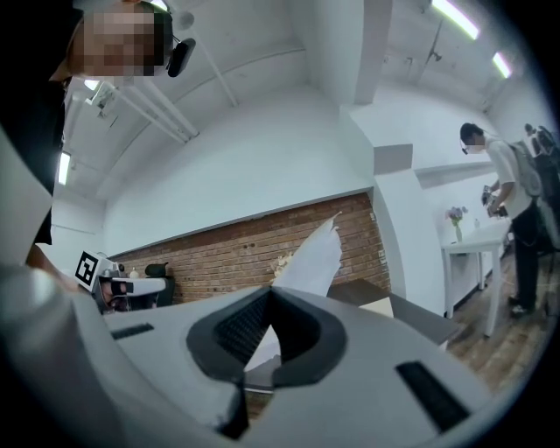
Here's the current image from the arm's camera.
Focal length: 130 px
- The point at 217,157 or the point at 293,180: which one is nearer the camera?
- the point at 293,180
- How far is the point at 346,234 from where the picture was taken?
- approx. 98.5cm
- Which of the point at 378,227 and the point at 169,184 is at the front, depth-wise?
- the point at 378,227
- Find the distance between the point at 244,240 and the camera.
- approx. 116.2cm
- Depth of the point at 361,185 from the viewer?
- approx. 89.7cm
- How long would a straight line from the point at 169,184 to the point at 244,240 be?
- approx. 127.2cm
